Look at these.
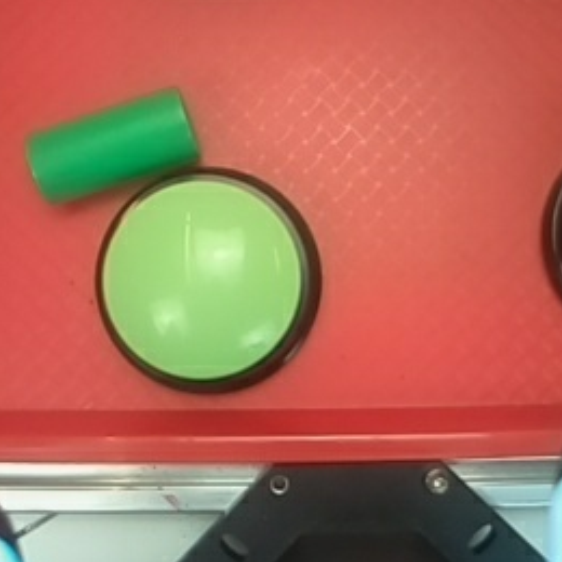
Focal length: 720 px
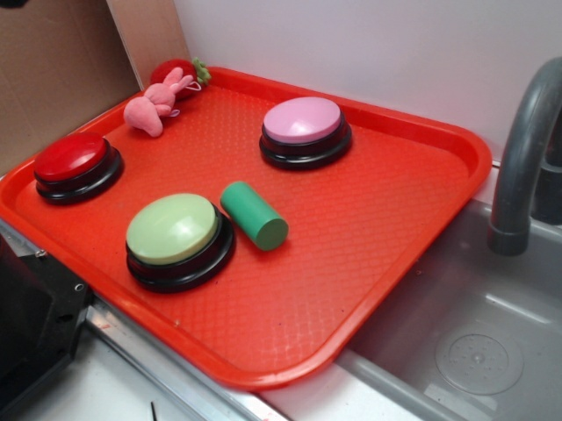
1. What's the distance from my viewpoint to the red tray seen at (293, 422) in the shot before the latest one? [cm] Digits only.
27.8
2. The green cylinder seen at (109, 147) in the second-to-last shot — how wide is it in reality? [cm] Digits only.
2.7
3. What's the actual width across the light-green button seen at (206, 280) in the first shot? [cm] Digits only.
8.1
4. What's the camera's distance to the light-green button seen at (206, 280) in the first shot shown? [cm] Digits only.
25.4
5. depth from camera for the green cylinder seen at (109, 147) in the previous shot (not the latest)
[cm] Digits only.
26.3
